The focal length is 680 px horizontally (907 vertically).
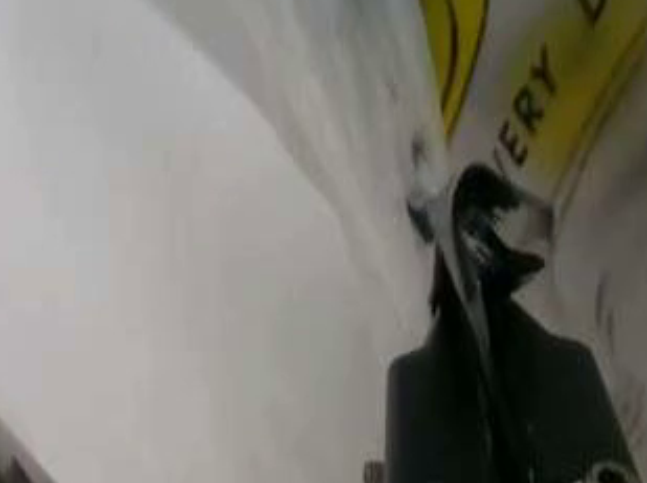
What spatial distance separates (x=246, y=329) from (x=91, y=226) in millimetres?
173

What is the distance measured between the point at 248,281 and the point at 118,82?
0.155 meters

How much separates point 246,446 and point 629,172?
0.427 metres

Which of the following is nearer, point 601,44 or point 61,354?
point 601,44

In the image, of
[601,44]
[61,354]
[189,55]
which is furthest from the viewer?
[61,354]

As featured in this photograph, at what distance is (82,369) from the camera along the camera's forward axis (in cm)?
76.4

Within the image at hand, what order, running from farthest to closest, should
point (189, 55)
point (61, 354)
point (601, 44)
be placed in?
point (61, 354) → point (189, 55) → point (601, 44)

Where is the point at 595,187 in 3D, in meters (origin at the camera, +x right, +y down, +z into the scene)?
(0.148, -0.023, 0.361)

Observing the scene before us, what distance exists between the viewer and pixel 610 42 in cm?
34.8

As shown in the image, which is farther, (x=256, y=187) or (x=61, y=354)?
(x=61, y=354)

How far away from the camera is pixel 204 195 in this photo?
0.569 meters

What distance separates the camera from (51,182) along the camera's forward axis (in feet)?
2.192

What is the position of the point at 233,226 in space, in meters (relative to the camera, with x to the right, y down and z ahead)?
(-0.072, -0.008, 0.564)

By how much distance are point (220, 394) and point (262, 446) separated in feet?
0.178

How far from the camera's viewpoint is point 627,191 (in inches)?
13.99

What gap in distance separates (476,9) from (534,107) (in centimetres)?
5.2

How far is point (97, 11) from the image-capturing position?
21.97 inches

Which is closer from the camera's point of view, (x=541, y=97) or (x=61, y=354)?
(x=541, y=97)

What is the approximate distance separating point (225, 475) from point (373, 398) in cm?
22.3

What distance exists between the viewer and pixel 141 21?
0.539 metres

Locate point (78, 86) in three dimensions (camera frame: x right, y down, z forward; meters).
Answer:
(-0.201, -0.094, 0.600)

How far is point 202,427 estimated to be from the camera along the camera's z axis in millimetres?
688

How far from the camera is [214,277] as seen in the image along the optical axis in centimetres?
59.6
